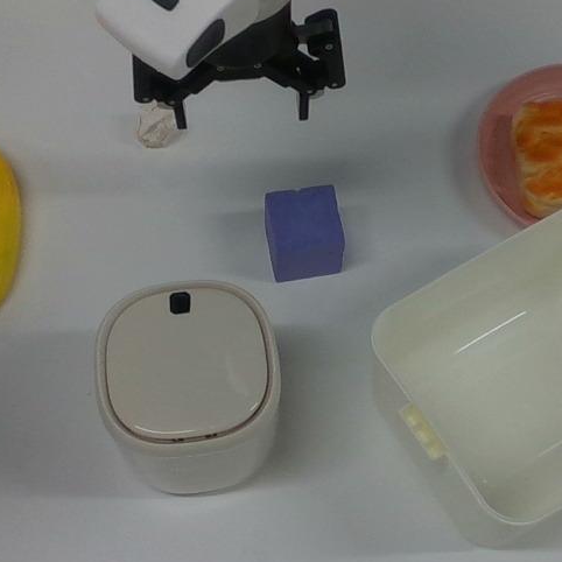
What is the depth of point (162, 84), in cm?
74.3
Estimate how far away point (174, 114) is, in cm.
77.5
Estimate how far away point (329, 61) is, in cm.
72.1
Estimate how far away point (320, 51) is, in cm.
71.2
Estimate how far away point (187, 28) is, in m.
0.584
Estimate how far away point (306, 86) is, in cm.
74.7
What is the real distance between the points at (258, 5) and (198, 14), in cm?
4.3
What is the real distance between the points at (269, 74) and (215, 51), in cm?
6.8
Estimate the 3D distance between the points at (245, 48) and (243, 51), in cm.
0.3
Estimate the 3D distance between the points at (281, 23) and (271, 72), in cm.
6.4
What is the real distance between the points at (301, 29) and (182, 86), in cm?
9.3
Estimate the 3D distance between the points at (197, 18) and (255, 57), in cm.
8.9
